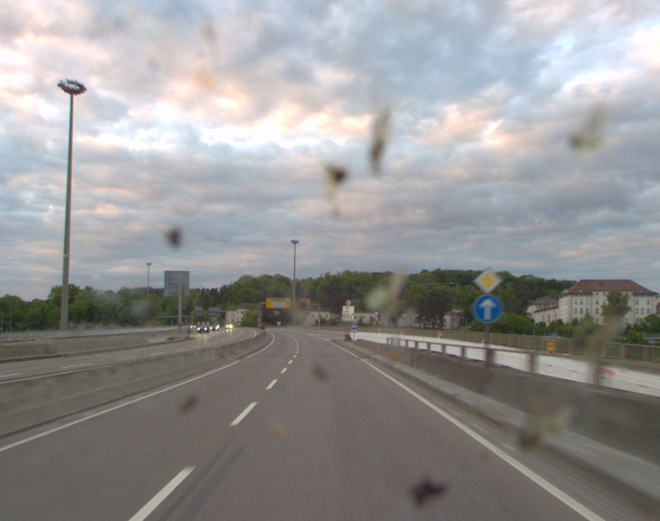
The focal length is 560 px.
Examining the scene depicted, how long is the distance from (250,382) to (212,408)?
5.66m

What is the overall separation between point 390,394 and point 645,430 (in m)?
8.04

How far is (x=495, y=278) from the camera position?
1191cm

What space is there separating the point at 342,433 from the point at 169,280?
6242cm

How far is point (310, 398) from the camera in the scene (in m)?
12.7

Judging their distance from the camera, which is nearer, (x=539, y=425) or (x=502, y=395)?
(x=539, y=425)

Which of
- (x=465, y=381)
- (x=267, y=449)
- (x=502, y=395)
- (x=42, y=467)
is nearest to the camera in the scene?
(x=42, y=467)

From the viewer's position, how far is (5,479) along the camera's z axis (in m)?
5.82

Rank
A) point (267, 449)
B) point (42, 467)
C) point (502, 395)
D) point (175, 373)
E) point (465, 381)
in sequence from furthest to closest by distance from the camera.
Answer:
point (175, 373), point (465, 381), point (502, 395), point (267, 449), point (42, 467)

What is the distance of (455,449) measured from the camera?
6.96 m

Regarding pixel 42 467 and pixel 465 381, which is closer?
pixel 42 467

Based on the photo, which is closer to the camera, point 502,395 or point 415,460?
point 415,460

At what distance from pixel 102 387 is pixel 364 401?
6704 millimetres

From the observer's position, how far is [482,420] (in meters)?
9.17

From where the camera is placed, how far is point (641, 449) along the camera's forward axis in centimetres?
567

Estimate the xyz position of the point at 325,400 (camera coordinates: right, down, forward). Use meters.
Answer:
(-0.09, 3.12, 12.29)

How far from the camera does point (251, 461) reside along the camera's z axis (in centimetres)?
642

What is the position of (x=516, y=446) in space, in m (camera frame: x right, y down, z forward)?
(2.46, 2.42, 7.15)

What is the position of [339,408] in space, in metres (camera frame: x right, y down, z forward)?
(0.20, 2.95, 11.00)

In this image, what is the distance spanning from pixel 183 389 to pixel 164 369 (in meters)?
4.48

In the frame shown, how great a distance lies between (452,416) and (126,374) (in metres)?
9.83

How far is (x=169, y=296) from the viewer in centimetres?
6717

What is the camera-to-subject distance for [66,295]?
67.2m
